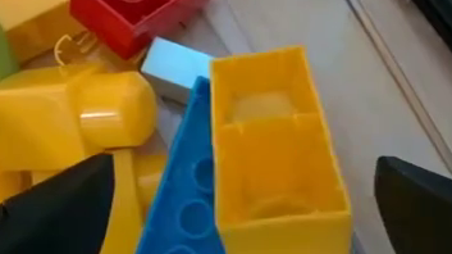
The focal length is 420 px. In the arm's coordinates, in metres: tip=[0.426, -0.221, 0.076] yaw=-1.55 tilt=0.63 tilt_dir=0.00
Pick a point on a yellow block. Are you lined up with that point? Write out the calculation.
Yellow block: pixel (270, 157)
Where the gripper would land if lowered vertically: (243, 174)
Error right in the image ≈ 0.008 m
Error up in the image ≈ 0.006 m
Image right, in the arm's axes = (cos(yaw), sin(yaw)) = (cos(-1.55), sin(-1.55)) = (0.021, -1.000)
Image up, in the arm's axes = (-sin(yaw), cos(yaw)) = (1.000, 0.021)
Move = error right × image right + error up × image up = 0.008 × (0.021, -1.000) + 0.006 × (1.000, 0.021) = (0.006, -0.008) m
New position = tip + move = (0.426, -0.221) + (0.006, -0.008) = (0.432, -0.229) m
Length of the move = √(0.006² + (-0.008)²) = 0.010 m
Lined up (within 0.02 m)? 0.010 < 0.02, so yes
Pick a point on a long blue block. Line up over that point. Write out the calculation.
Long blue block: pixel (188, 240)
Where the gripper would land if lowered vertically: (243, 174)
Error right in the image ≈ -0.016 m
Error up in the image ≈ -0.019 m
Image right, in the arm's axes = (cos(yaw), sin(yaw)) = (cos(-1.55), sin(-1.55)) = (0.021, -1.000)
Image up, in the arm's axes = (-sin(yaw), cos(yaw)) = (1.000, 0.021)
Move = error right × image right + error up × image up = -0.016 × (0.021, -1.000) + (-0.019) × (1.000, 0.021) = (-0.019, 0.016) m
New position = tip + move = (0.426, -0.221) + (-0.019, 0.016) = (0.407, -0.205) m
Length of the move = √((-0.019)² + 0.016²) = 0.025 m
Lined up to begin with (within 0.02 m)? 0.025 ≥ 0.02, so no
